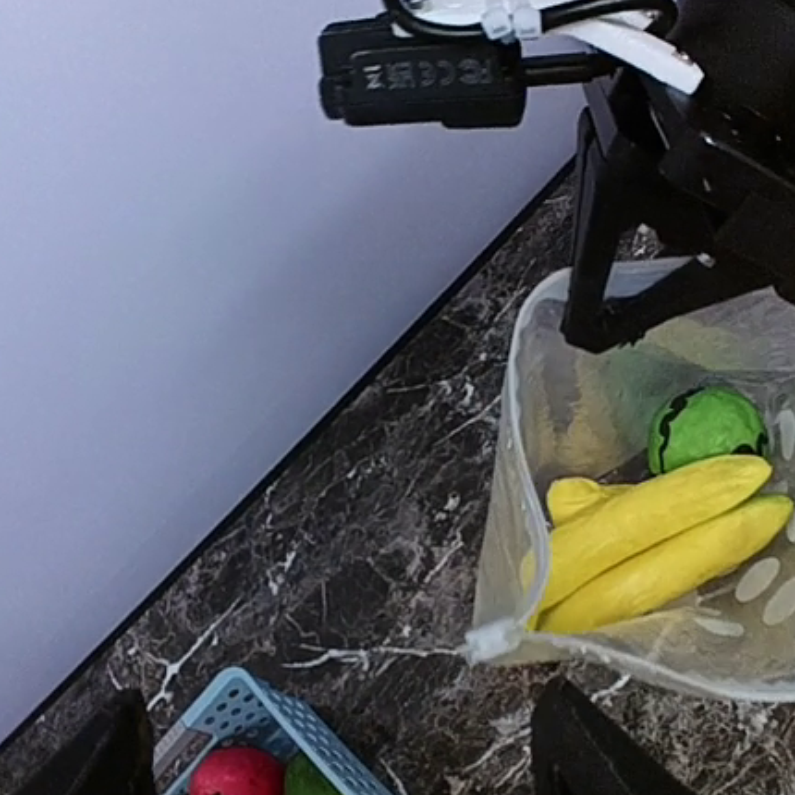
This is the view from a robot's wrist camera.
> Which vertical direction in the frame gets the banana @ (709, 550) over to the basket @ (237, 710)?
down
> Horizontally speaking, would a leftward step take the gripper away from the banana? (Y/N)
Y.
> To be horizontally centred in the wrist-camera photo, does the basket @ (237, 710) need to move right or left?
right
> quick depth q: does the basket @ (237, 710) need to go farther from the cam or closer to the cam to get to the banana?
closer
